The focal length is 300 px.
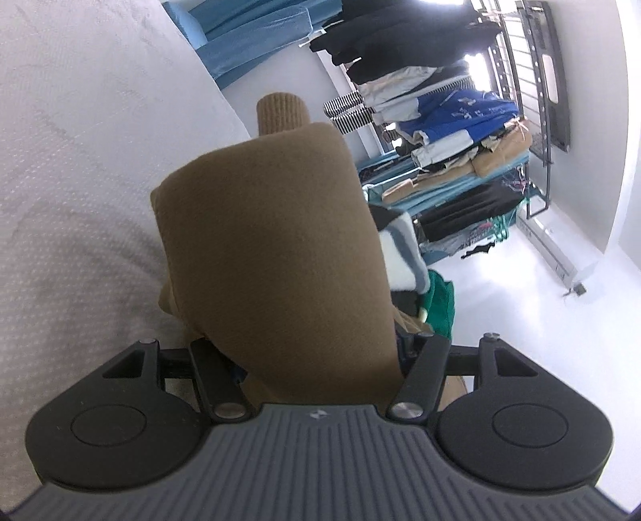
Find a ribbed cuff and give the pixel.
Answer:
[282,112]

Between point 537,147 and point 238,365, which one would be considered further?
point 537,147

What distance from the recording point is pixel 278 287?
0.085m

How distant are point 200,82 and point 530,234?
96.06 inches

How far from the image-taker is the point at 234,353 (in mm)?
89

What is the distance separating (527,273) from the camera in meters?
1.846

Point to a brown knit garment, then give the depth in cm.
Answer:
[272,240], 8.3 cm

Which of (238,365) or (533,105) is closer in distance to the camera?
(238,365)

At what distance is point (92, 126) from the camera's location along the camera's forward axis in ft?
0.650

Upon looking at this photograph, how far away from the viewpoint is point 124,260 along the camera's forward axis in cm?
17.5

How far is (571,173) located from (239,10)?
2695 millimetres

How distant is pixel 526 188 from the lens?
1.611 m

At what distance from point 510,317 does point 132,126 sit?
7.119 ft

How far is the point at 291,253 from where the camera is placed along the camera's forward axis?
84 millimetres

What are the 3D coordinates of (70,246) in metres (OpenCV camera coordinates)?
(-0.149, -0.004, 0.134)

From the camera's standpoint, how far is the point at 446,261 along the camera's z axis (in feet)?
7.291

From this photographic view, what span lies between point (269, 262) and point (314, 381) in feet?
0.130

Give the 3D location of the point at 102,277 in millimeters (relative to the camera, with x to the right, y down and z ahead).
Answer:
(-134, 15, 150)

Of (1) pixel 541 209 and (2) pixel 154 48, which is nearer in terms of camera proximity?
(2) pixel 154 48
